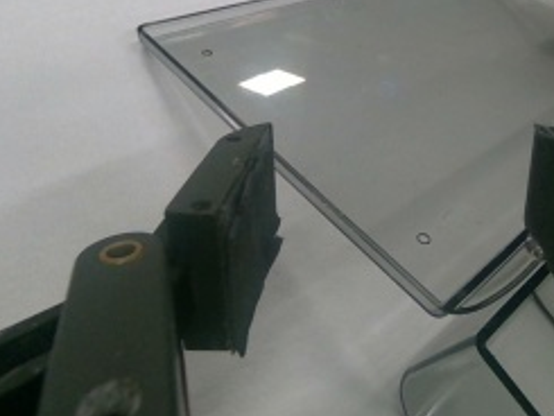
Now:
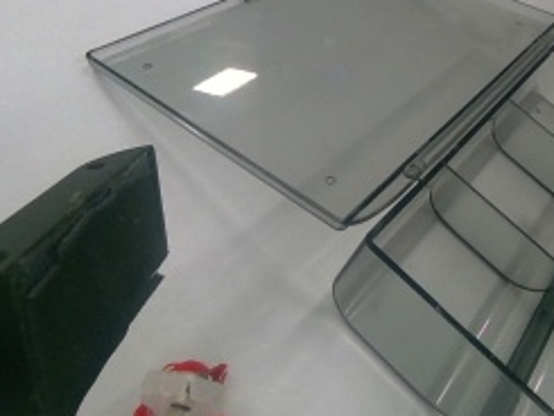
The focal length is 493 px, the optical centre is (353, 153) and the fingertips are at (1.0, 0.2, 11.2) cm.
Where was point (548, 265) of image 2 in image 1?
out of view
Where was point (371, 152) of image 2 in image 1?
[457, 197]
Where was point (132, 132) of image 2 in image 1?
[175, 129]
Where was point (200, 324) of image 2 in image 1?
[221, 402]
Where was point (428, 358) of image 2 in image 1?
out of view
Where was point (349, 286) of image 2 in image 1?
[422, 380]
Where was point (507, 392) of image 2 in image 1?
out of view
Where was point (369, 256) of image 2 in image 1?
[471, 356]
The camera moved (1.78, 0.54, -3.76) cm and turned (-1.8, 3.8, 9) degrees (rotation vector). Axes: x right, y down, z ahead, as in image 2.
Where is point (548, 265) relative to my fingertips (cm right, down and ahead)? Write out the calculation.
Same point in image 1: out of view, so can't triangulate
Estimated depth ≈ 20.0 cm
Right of the camera = (x − centre x) × depth ÷ focal length = (548 − 353) × 20.0 ÷ 493 = 7.9 cm
Down from the camera = (y − centre y) × depth ÷ focal length = (265 − 153) × 20.0 ÷ 493 = 4.5 cm
Offset = (right, down, depth) − fingertips = (7.9, 4.5, 20.0) − (1.0, 0.2, 11.2) = (6.9, 4.3, 8.8) cm
Would the fingertips close on that exact spot? no
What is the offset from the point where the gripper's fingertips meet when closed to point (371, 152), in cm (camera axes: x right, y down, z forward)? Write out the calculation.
Same point in image 1: (457, 197)
Lens distortion: small
Corrected for the turn = (457, 197) rotated by (1.8, -3.8, -9) degrees = (428, 167)
Parallax in x = 428 − 371 = 57 px
Pixels from centre = 428 − 353 = 75 px
Depth = (focal length × move right − pixels from centre × move ahead) ÷ parallax = (493 × 1.78 − 75 × (-3.76)) ÷ 57 = (877.54 − (-282)) ÷ 57 = 1159.54 ÷ 57 = 20.3 cm
Right of the camera = (x − centre x) × depth ÷ focal length = (371 − 353) × 20.3 ÷ 493 = 0.7 cm
Down from the camera = (y − centre y) × depth ÷ focal length = (152 − 153) × 20.3 ÷ 493 = 0.0 cm
Offset = (right, down, depth) − fingertips = (0.7, 0.0, 20.3) − (1.0, 0.2, 11.2) = (-0.3, -0.2, 9.1) cm
Would the fingertips close on that exact spot? no
